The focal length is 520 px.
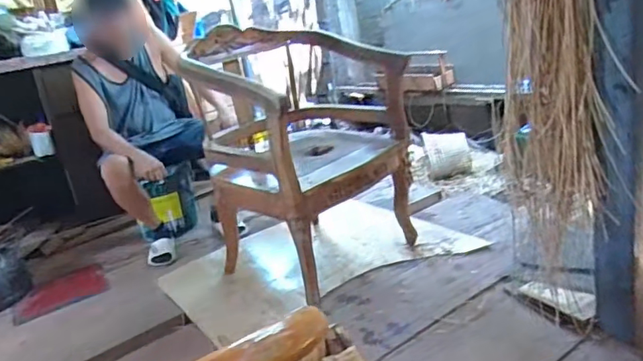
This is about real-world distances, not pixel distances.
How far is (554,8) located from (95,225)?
7.356 feet

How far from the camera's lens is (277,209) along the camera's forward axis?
5.369ft

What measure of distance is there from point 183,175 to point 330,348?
1.913 meters

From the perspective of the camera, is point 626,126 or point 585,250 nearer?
point 626,126

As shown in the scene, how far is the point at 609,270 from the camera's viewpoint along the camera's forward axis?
1299mm

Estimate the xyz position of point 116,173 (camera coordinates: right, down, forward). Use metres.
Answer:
(-0.759, -0.026, 1.945)

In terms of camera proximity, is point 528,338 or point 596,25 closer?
point 596,25

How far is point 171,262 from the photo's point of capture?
2135 millimetres

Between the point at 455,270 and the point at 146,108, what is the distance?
145.3cm

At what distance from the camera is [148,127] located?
2.275 metres

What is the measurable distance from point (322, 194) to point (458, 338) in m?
0.550

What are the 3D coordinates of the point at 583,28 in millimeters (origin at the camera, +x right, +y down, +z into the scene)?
(558, -326, 1104)

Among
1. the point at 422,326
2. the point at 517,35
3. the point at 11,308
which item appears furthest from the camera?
the point at 11,308

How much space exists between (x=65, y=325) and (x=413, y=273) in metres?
1.208

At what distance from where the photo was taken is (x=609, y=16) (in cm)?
109.2

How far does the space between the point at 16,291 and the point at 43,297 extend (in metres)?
0.135

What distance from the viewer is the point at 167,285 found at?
6.447 feet

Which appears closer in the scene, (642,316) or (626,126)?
(626,126)

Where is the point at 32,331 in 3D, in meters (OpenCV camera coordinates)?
(-0.992, 0.520, 1.808)

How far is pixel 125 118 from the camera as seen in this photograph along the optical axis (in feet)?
7.309

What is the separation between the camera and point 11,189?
2378 millimetres

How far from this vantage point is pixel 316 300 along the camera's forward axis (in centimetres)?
155.4

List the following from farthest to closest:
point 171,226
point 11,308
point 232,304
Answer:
point 171,226 → point 11,308 → point 232,304
